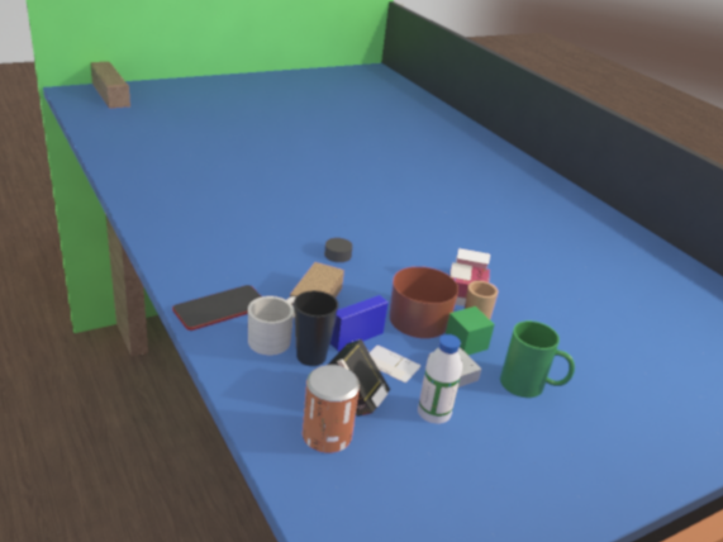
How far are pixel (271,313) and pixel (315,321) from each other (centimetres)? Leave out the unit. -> 14.2
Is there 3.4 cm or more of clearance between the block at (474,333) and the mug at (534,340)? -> Yes.
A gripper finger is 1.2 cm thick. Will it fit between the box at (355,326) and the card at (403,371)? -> Yes.
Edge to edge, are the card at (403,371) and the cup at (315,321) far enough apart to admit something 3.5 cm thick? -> Yes.
